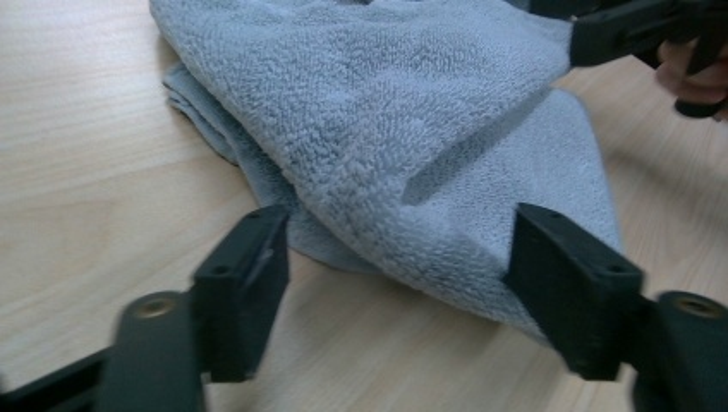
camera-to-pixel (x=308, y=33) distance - 14.4 centimetres.
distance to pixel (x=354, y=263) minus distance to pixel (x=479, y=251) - 5.6 centimetres.
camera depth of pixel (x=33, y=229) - 12.6 centimetres.
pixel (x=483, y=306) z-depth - 9.9 centimetres.
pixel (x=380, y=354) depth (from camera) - 13.9 centimetres.
